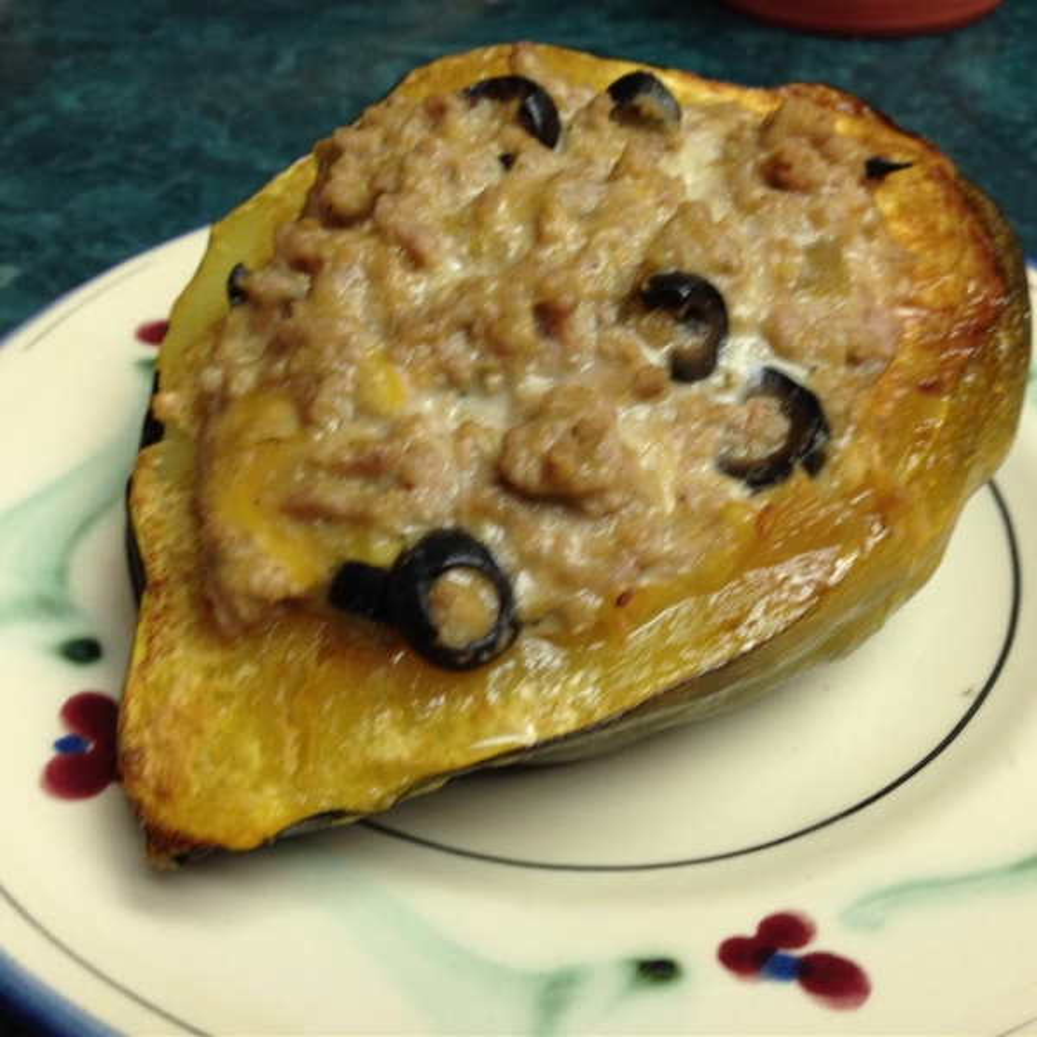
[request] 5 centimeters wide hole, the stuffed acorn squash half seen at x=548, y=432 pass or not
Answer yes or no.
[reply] No.
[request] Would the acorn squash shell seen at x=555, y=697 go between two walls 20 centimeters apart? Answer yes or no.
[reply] Yes.
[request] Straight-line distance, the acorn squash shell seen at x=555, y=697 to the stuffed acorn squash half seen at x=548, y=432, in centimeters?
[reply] 3.5
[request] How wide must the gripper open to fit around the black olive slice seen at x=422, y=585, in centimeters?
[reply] 1.8
